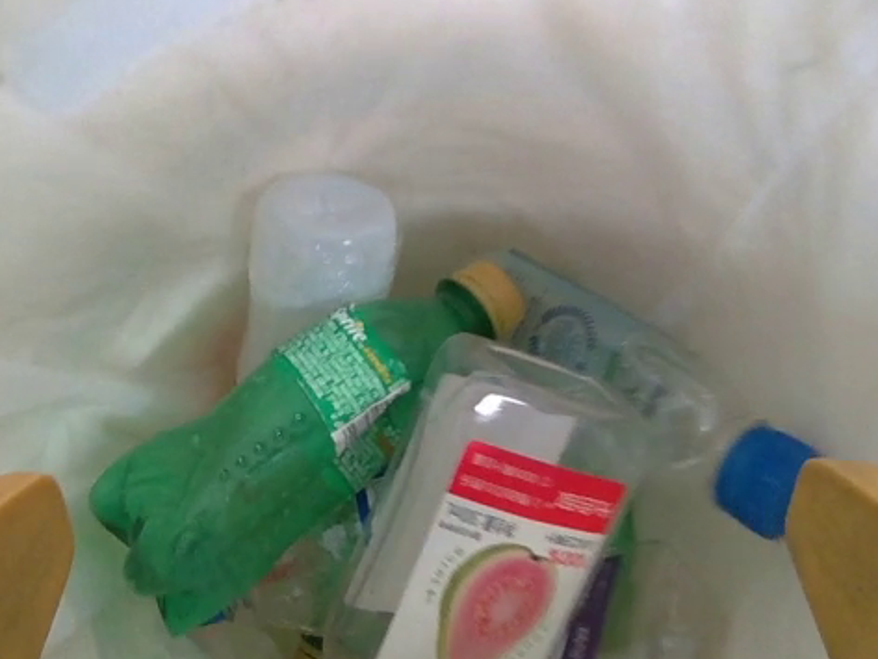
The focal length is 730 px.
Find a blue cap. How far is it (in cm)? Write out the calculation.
Position in the image: (761, 478)
Edge pixels: (741, 524), (780, 431)
Size in pixels = √((780 - 741)² + (524 - 431)²) = 101 px
Actual size ≈ 3.1 cm
Depth = focal length × actual size / size in pixels = 730 × 3.1 / 101 = 22.4 cm
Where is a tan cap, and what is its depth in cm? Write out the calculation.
Position in the image: (483, 290)
Edge pixels: (467, 265), (517, 325)
Size in pixels = √((517 - 467)² + (325 - 265)²) = 78 px
Actual size ≈ 2.9 cm
Depth = focal length × actual size / size in pixels = 730 × 2.9 / 78 = 27.1 cm
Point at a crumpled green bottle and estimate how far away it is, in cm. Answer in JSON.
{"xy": [258, 463], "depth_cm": 21.5}
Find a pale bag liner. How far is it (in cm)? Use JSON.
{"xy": [721, 71], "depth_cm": 19.6}
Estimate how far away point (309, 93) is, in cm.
23.7
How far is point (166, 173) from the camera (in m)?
0.221
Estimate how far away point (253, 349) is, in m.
0.269
